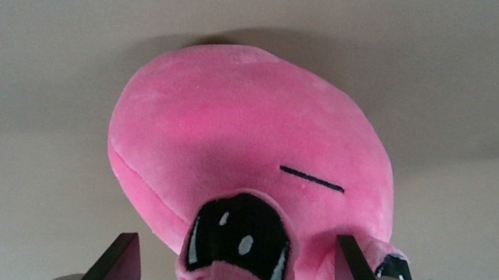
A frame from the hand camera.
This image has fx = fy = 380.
Estimate the camera's range to the pink toy seen at [245, 159]. Reply in plain English. Close to 7 in.
